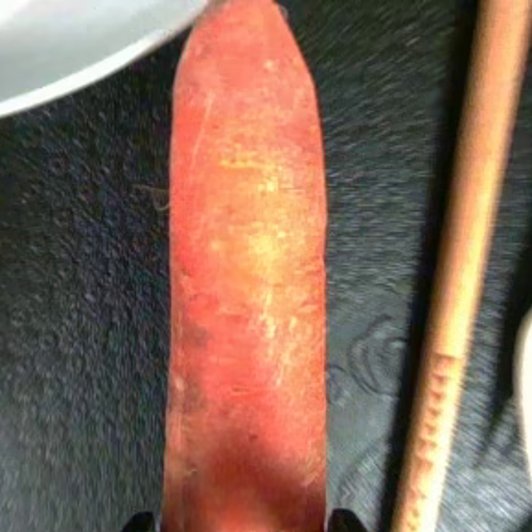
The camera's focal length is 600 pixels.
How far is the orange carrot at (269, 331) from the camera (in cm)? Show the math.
Actual size ≈ 2.2 cm
Opposite edges: (172, 331), (323, 331)
Size in pixels = 323 - 172 = 151 px
Depth = focal length * actual size / size in pixels = 600 * 2.2 / 151 = 8.7 cm
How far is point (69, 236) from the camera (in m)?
0.113
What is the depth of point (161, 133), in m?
0.110
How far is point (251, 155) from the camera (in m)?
0.085
